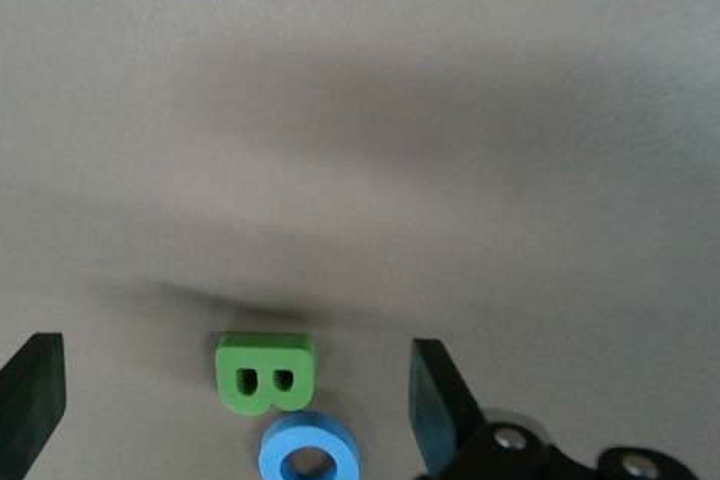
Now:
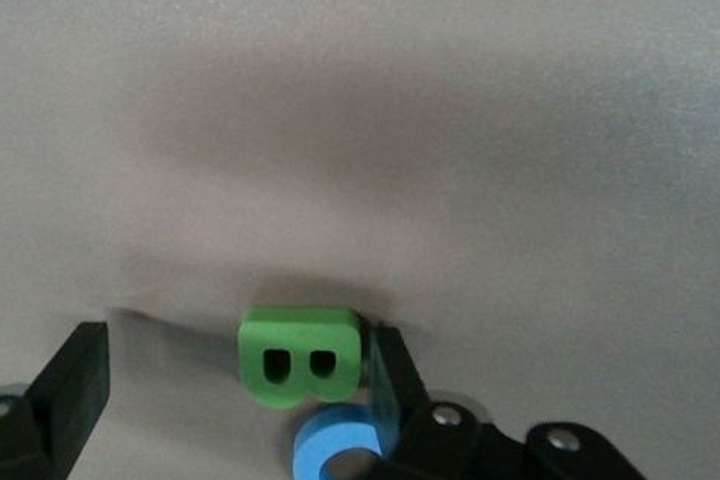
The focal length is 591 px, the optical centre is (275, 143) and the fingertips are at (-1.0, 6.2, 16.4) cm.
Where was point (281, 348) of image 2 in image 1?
[250, 367]
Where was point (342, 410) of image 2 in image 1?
[300, 416]
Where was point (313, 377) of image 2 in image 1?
[276, 390]
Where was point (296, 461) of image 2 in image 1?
[262, 455]
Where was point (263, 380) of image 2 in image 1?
[236, 392]
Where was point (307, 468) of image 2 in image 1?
[270, 461]
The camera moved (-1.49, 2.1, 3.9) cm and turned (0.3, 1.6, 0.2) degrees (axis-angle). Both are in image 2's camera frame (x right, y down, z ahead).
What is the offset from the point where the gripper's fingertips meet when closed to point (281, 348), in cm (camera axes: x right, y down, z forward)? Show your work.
In image 1: (250, 367)
Lens distortion: small
Without the rotation = (250, 367) rotated by (-0.3, -1.6, -0.2) degrees = (234, 371)
Shift in x = 234 - 281 = -47 px
Pixels from centre = 234 - 275 = -41 px
Depth = (focal length * move right - pixels from centre * move ahead) / shift = (591 * (-1.49) - (-41) * 3.9) / (-47) = (-880.59 - (-159.9)) / (-47) = -720.69 / (-47) = 15.3 cm
Right of the camera = (x - centre x) * depth / focal length = (281 - 275) * 15.3 / 591 = 0.2 cm
Down from the camera = (y - centre y) * depth / focal length = (348 - 143) * 15.3 / 591 = 5.3 cm
Offset = (right, down, depth) - fingertips = (0.2, 5.3, 15.3) - (-1.0, 6.2, 16.4) = (1.2, -0.9, -1.1) cm
Between the fingers? yes
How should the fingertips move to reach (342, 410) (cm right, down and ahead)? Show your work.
In image 1: (300, 416)
Lens distortion: small
Without the rotation = (300, 416) rotated by (-0.3, -1.6, -0.2) degrees = (284, 419)
Shift in x = 284 - 342 = -58 px
Pixels from centre = 284 - 275 = 9 px
Depth = (focal length * move right - pixels from centre * move ahead) / shift = (591 * (-1.49) - 9 * 3.9) / (-58) = (-880.59 - 35.1) / (-58) = -915.69 / (-58) = 15.8 cm
Right of the camera = (x - centre x) * depth / focal length = (342 - 275) * 15.8 / 591 = 1.8 cm
Down from the camera = (y - centre y) * depth / focal length = (410 - 143) * 15.8 / 591 = 7.1 cm
Offset = (right, down, depth) - fingertips = (1.8, 7.1, 15.8) - (-1.0, 6.2, 16.4) = (2.8, 0.9, -0.6) cm
Between the fingers? maybe
